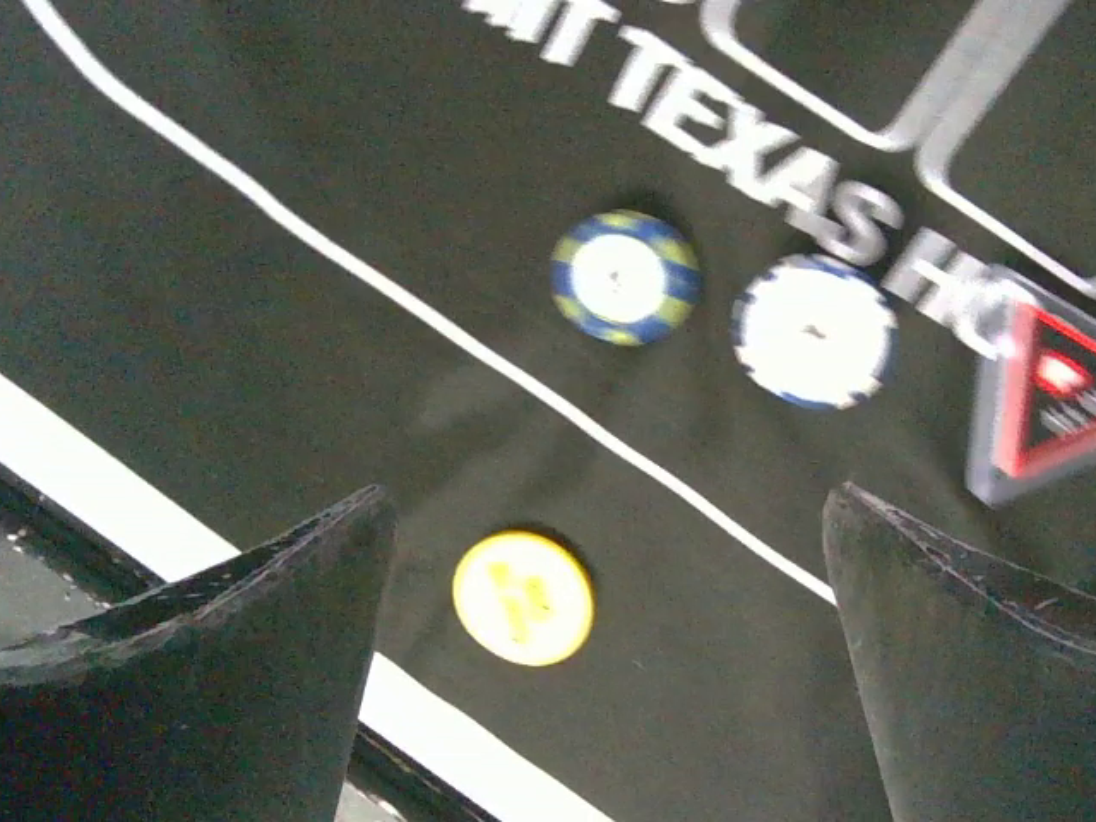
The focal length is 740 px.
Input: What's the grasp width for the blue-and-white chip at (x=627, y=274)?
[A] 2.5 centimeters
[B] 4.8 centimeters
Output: [B]
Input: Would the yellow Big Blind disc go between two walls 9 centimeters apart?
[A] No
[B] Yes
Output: [B]
